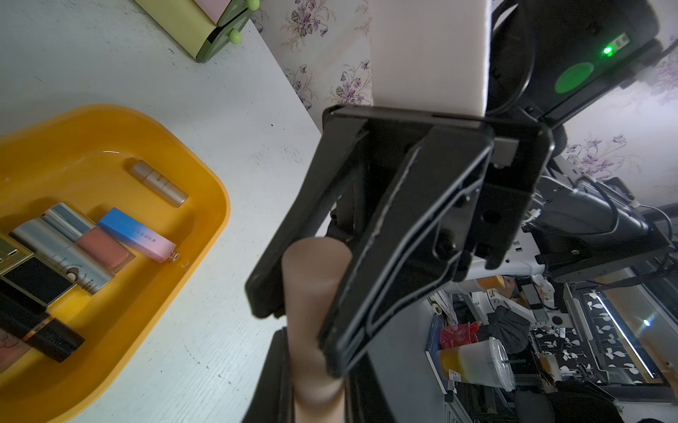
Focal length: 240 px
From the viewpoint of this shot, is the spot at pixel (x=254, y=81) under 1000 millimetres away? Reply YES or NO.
YES

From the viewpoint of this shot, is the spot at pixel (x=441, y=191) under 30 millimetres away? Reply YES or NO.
NO

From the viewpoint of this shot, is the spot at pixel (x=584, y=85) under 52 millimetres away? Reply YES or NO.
NO

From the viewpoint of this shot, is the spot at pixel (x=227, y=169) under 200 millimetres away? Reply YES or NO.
NO

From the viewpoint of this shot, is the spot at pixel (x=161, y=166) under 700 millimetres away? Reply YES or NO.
YES

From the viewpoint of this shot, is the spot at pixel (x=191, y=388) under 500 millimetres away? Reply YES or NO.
YES

